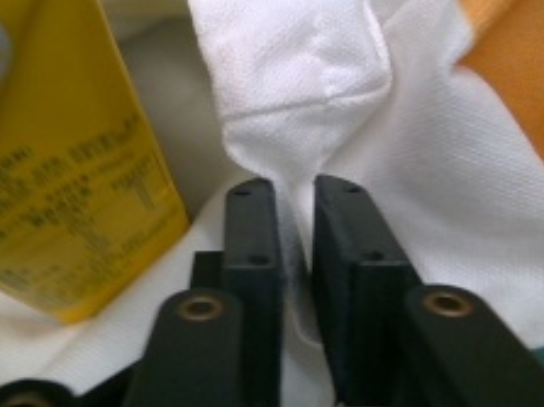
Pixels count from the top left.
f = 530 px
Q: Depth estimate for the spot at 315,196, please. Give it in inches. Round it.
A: 4
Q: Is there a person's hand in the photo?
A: No, there is no hand in view.
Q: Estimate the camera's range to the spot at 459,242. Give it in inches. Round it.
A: 4
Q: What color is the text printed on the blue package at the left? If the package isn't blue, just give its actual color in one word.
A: Yellow
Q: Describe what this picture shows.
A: Black gripper jaws are closed around a fold of white fabric, with a yellow printed package on the left and something orange at the upper right.
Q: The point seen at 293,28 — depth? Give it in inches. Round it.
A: 4
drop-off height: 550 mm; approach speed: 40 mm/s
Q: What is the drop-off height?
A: 550 mm
